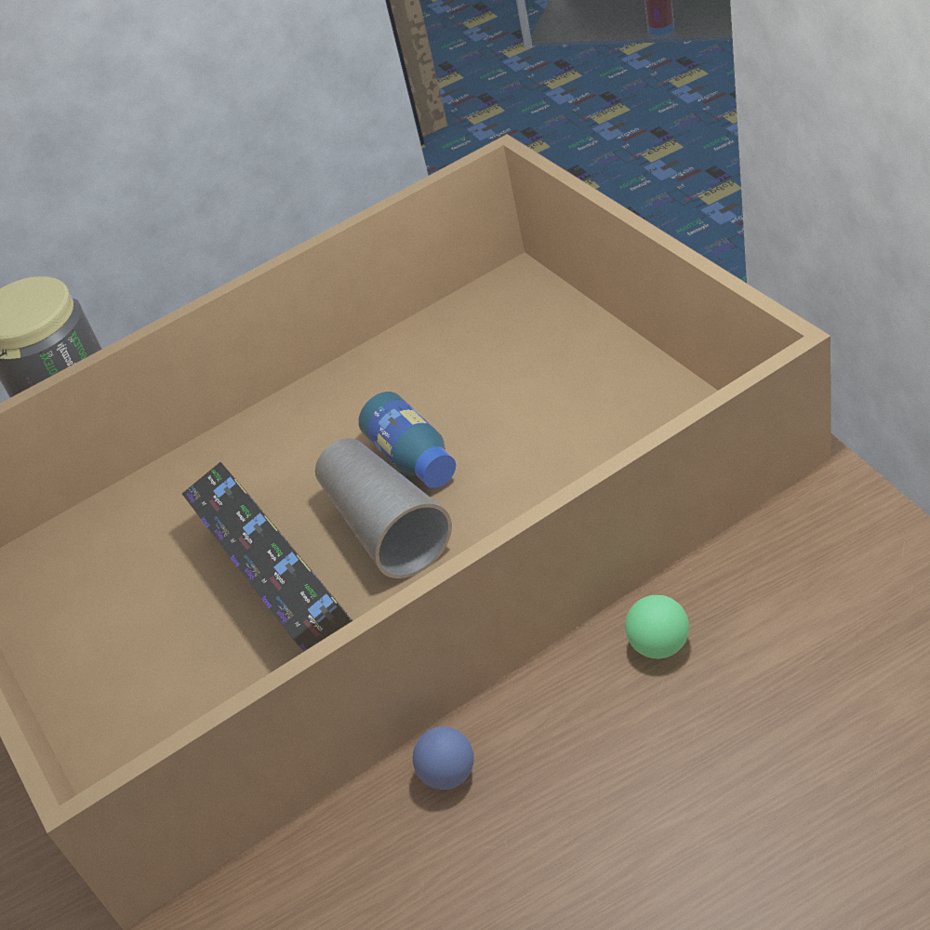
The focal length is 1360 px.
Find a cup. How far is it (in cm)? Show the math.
Position in the image: (380, 505)
Opposite edges: (353, 531), (406, 479)
Apparent span = √((406 − 353)² + (531 − 479)²) = 74 px
Real span ≈ 5.5 cm
Depth = focal length × real span ÷ apparent span = 1360 × 5.5 ÷ 74 = 101.1 cm
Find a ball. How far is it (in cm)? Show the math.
Position in the image: (657, 627)
Opposite edges: (625, 626), (688, 626)
Apparent span = 688 − 625 = 63 px
Real span ≈ 4.2 cm
Depth = focal length × real span ÷ apparent span = 1360 × 4.2 ÷ 63 = 90.7 cm
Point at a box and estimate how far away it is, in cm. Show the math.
Position in the image: (266, 558)
Opposite edges: (245, 575), (286, 541)
Apparent span = √((286 − 245)² + (575 − 541)²) = 53 px
Real span ≈ 3.9 cm
Depth = focal length × real span ÷ apparent span = 1360 × 3.9 ÷ 53 = 100.1 cm
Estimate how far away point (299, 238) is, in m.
1.69
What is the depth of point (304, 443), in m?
1.15
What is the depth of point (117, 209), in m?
1.55
